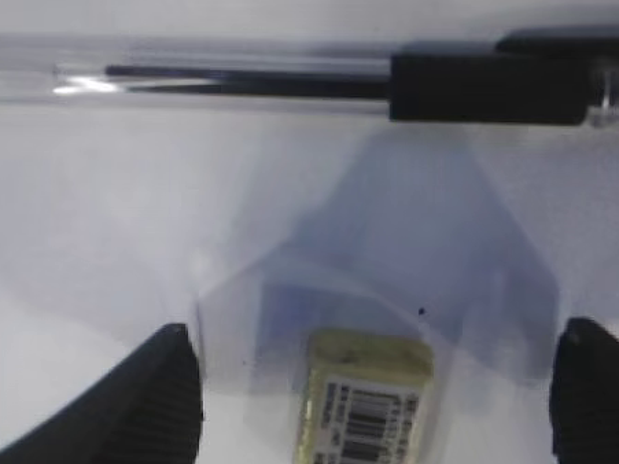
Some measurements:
Question: For a person standing where the camera is and facing the same way, which hand, left or right, is farther from the pen seen at 553,81?
Answer: left

Question: If a robot used the pen seen at 553,81's position as its estimate of where the pale yellow-green eraser seen at 364,409 is, which way would that estimate be off in the image, left or right?
Answer: right

Question: A caption banner slides in from one edge of the photo. From which edge, bottom or top, must it come to cover the pale yellow-green eraser seen at 364,409 before the pen seen at 553,81?
Answer: bottom

